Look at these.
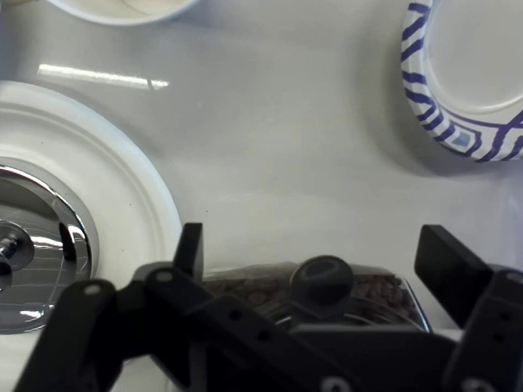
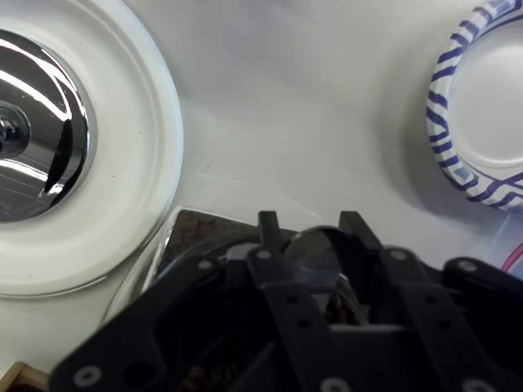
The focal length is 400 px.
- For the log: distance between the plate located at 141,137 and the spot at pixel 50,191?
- 2.9 inches.
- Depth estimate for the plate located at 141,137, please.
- 10.9 inches.
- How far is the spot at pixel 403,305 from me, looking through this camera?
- 3.9 inches.
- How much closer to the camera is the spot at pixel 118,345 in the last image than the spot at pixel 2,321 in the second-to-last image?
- 7.5 inches.
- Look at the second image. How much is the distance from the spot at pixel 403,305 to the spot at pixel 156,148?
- 8.3 inches.
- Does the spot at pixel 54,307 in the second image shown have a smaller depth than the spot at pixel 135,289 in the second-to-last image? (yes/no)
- No.
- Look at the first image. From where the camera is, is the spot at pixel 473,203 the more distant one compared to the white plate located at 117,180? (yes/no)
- Yes.
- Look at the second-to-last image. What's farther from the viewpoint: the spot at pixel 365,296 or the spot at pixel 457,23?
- The spot at pixel 457,23.
